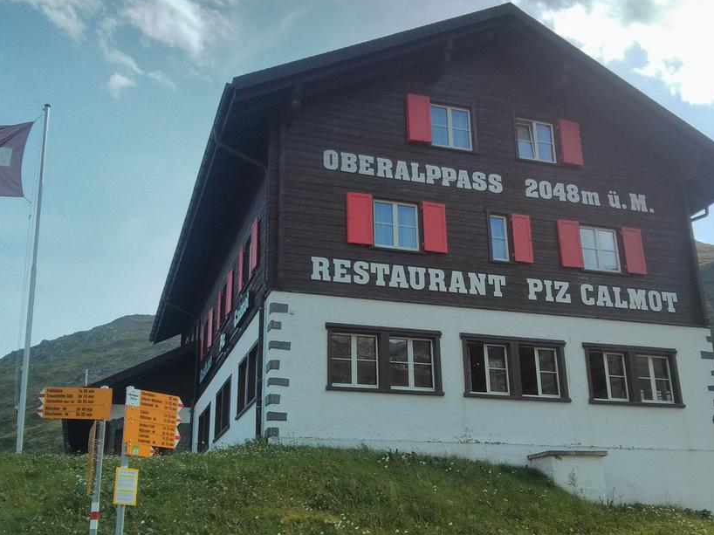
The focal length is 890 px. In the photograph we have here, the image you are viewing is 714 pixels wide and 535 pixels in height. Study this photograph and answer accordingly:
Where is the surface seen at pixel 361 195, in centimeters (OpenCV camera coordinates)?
(12, -175, 2148)

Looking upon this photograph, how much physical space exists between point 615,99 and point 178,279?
16.1m

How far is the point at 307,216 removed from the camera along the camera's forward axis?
2098 cm

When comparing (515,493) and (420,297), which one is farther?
(420,297)

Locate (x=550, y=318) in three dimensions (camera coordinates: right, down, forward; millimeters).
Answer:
(4870, 1274, 22290)

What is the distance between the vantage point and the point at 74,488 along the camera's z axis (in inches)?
554

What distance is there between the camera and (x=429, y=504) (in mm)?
15821

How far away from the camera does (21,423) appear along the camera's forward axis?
19.6 m

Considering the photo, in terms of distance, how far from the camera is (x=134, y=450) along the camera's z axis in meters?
10.1

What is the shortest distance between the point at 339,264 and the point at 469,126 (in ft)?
19.3

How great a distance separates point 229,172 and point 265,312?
17.6 ft

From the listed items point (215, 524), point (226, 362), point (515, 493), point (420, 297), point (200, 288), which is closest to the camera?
point (215, 524)

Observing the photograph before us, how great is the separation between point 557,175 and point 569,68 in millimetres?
3062

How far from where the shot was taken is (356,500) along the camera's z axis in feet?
50.7

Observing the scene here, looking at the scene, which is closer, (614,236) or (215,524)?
(215,524)

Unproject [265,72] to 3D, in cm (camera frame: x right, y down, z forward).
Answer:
(-211, -450, 2073)

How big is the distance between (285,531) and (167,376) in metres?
20.3

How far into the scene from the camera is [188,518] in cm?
1336

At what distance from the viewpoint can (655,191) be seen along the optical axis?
25.4m

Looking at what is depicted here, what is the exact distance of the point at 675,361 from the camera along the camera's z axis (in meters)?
23.3

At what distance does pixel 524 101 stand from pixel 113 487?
616 inches

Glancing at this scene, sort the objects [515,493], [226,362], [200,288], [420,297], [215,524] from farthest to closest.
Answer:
[200,288] → [226,362] → [420,297] → [515,493] → [215,524]
